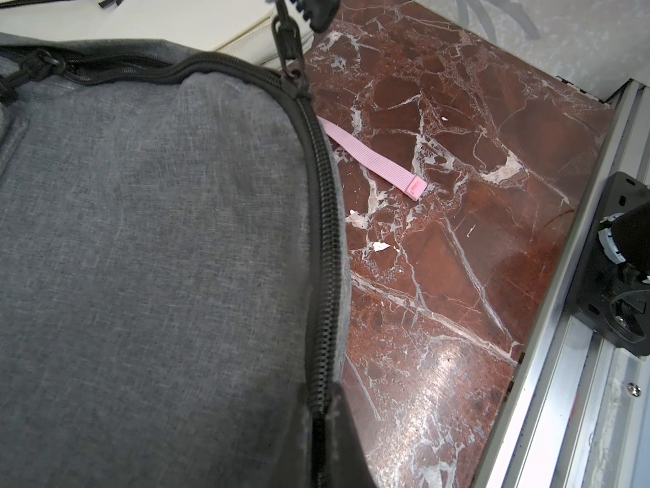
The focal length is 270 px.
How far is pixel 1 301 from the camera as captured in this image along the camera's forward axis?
115mm

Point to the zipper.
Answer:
(322, 237)

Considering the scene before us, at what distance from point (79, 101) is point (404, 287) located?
26.1cm

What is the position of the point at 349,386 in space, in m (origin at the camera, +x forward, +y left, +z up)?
(0.216, -0.020, -0.105)

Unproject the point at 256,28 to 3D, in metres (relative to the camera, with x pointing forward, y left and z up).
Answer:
(0.235, 0.060, 0.175)

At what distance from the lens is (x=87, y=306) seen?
11.5 centimetres

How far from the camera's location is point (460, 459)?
205mm

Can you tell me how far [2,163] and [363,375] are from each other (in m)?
0.25

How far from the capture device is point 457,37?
431 millimetres

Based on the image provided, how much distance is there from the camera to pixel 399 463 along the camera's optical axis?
0.653ft

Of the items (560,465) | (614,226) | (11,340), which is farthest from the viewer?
(614,226)

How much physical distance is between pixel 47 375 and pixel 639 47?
0.72m

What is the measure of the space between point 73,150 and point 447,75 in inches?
17.03

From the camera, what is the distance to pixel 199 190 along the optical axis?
0.12 metres

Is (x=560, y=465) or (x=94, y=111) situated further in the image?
(x=560, y=465)

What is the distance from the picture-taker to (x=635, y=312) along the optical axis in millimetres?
253

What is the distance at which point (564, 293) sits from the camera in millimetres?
271

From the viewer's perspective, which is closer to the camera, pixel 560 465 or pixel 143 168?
pixel 143 168
